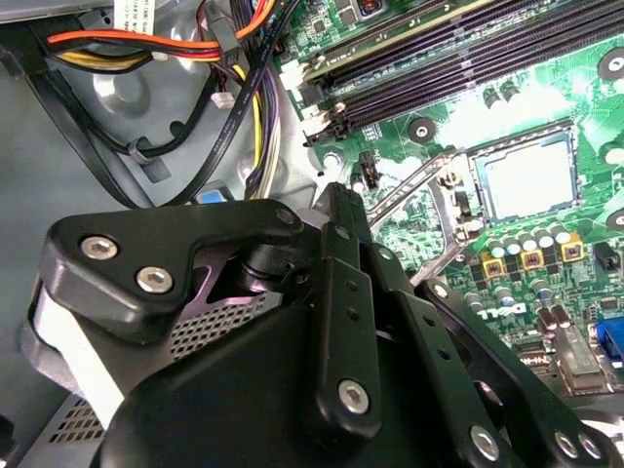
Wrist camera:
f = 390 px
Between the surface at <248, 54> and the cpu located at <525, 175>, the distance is 0.13 meters.
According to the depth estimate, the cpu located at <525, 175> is 0.17 meters from the camera.
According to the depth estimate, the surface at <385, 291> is 0.11 meters from the camera.
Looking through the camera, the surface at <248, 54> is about 0.16 meters away.
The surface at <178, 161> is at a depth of 0.21 meters.
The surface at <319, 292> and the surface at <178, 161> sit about 0.15 meters from each other.
